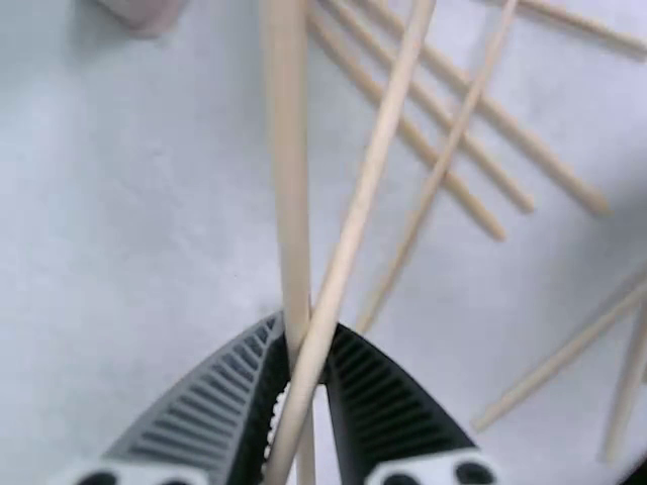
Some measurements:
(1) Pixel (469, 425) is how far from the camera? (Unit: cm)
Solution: 22.2 cm.
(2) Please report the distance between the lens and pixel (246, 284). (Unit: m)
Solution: 0.241 m.
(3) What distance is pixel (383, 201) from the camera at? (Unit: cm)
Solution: 22.7 cm.
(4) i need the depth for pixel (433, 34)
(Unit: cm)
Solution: 22.0 cm.
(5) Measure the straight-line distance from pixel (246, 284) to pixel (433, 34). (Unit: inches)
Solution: 6.1 in.
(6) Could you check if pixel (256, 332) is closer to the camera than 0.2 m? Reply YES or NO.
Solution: YES.
